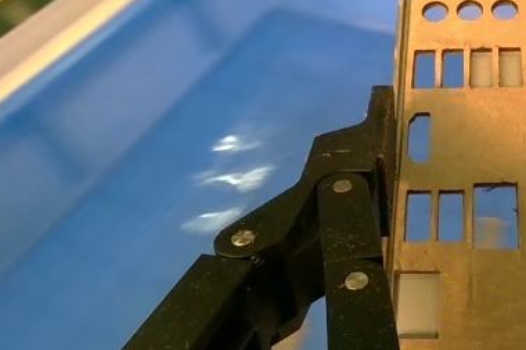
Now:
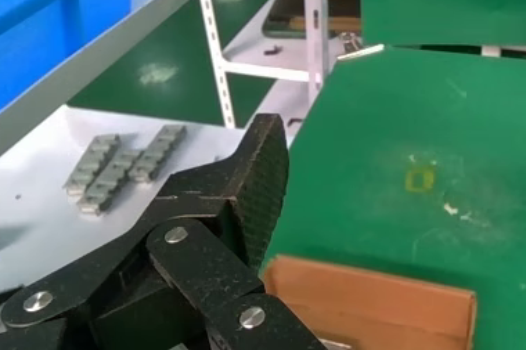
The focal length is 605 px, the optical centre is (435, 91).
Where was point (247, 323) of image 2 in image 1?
on the gripper
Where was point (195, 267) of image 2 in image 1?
on the gripper
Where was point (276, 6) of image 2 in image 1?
out of view
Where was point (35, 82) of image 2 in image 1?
out of view
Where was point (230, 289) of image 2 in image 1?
on the gripper
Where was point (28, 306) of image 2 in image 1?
on the gripper
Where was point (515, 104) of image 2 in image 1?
out of view
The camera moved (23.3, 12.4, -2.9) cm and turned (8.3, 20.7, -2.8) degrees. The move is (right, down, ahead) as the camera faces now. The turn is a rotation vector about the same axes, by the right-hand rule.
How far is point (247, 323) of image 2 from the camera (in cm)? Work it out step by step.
Same point in image 1: it moves with the camera, so can't triangulate
Estimated depth ≈ 8.6 cm
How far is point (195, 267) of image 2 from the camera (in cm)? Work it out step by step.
Same point in image 1: it moves with the camera, so can't triangulate
Estimated depth ≈ 9.8 cm
